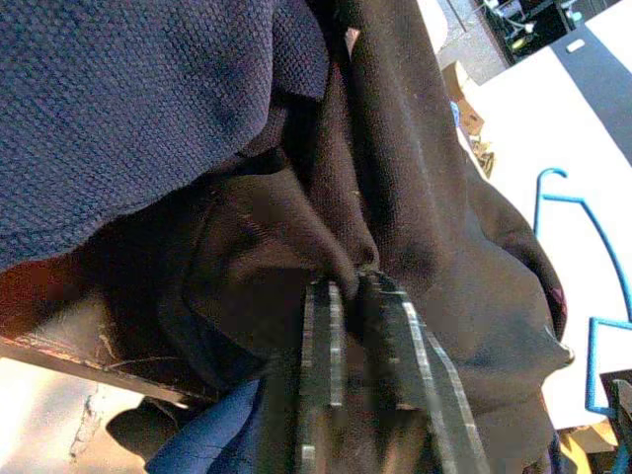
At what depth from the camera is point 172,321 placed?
0.154 metres

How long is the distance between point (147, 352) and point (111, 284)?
3.5cm

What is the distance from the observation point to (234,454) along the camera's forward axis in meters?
0.185

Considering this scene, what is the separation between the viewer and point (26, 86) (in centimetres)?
6.3

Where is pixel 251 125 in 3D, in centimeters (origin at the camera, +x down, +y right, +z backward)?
(-2.4, -1.4, -8.6)

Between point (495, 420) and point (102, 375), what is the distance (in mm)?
162

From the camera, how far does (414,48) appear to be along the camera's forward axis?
115 mm

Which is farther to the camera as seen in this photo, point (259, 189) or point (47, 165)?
point (259, 189)

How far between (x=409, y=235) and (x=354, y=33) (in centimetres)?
5.5

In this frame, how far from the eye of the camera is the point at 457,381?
69 millimetres

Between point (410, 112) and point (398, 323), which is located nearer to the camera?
point (398, 323)

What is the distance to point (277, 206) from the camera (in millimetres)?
105

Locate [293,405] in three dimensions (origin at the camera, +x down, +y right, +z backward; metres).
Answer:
(0.027, -0.004, -0.065)

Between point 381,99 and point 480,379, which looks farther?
point 480,379

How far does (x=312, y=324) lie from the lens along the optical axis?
78 millimetres

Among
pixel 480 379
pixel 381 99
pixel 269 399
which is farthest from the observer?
pixel 480 379

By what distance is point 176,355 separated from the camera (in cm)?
19.1

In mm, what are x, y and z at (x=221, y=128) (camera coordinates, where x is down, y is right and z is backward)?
(-22, -20, -84)

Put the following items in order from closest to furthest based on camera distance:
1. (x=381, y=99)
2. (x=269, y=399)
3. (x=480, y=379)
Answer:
(x=269, y=399) → (x=381, y=99) → (x=480, y=379)

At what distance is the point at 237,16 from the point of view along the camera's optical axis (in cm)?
7.6

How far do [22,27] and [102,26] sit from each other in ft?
0.037

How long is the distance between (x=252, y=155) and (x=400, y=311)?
0.189 feet

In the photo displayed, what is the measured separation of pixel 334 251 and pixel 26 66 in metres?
0.068
